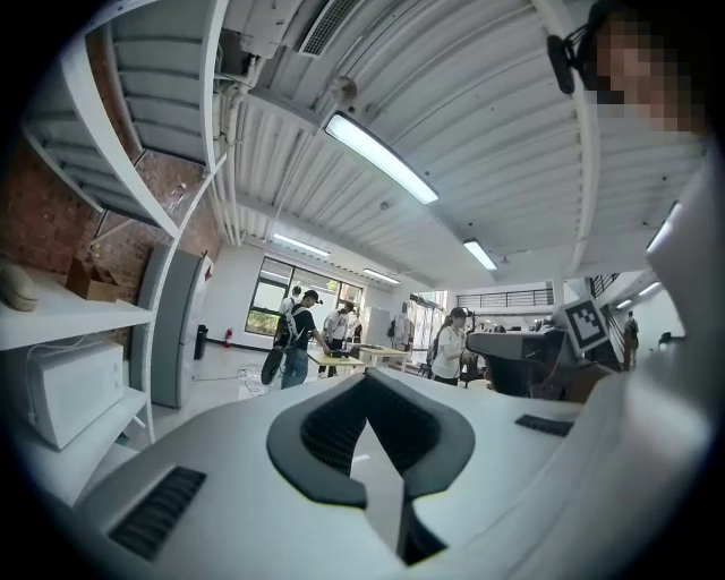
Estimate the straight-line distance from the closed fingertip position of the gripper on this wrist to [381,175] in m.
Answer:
1.834

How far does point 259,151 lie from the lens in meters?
1.524

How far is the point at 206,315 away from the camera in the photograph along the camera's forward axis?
3234 millimetres

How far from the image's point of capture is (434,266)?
406.5 cm

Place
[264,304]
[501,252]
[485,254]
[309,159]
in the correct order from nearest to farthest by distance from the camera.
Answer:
[309,159]
[485,254]
[501,252]
[264,304]

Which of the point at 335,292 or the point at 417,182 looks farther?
the point at 335,292

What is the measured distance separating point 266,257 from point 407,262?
3866 millimetres

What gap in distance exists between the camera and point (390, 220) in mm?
2632

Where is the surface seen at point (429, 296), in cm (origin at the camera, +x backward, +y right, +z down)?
(-543.4, 217.0, 25.8)

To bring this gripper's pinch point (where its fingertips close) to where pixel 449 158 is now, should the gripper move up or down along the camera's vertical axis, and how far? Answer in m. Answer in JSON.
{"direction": "up", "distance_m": 1.355}

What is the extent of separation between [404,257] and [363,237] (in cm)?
117.9

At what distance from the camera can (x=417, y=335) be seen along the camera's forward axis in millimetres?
5297

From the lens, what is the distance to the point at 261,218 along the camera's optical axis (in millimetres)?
3088

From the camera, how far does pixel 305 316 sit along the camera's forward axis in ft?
6.537

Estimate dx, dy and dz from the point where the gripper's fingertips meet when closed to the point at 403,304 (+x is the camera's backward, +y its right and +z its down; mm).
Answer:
(-5418, 1299, 465)

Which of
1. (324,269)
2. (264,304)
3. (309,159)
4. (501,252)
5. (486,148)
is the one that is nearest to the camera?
(486,148)

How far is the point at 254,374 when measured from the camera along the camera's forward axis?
7.927ft

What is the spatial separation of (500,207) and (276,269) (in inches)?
205.51

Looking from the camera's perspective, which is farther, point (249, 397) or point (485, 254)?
point (485, 254)

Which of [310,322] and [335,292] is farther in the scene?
[335,292]

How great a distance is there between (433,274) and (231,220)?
196.05 inches

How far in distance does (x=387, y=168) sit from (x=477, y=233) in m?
2.011

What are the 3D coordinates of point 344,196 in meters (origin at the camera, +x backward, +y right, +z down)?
(-2.246, -0.271, -1.305)

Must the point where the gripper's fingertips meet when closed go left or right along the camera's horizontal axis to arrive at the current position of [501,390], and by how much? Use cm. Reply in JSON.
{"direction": "right", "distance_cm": 17.7}

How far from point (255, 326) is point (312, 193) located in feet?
12.504

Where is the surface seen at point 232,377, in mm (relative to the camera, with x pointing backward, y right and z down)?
(-2030, -1975, 1348)

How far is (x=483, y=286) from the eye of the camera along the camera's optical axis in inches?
166.55
